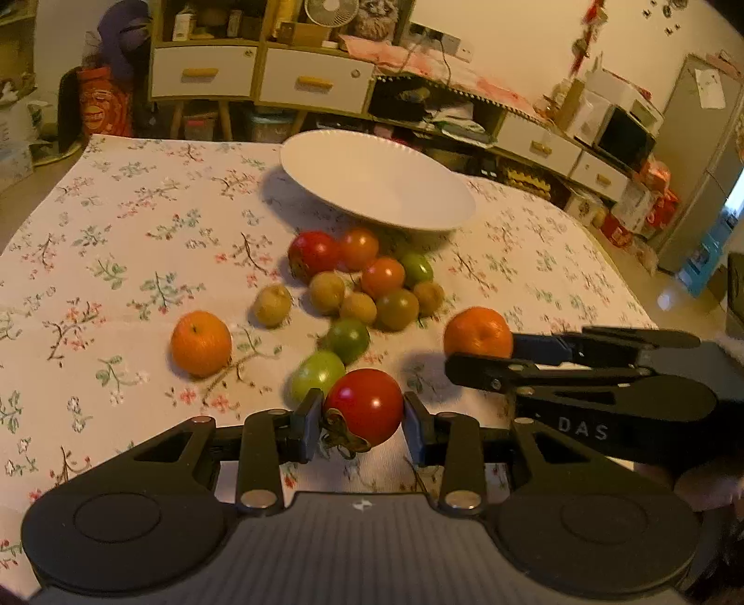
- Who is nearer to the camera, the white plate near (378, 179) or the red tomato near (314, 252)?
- The red tomato.
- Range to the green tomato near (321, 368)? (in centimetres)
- Approximately 18.6 centimetres.
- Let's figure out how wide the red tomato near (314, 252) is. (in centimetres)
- Approximately 3.8 centimetres.
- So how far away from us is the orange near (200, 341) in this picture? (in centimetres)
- Approximately 17.2 centimetres.
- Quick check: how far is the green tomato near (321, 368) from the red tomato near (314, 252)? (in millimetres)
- Approximately 92 millimetres.
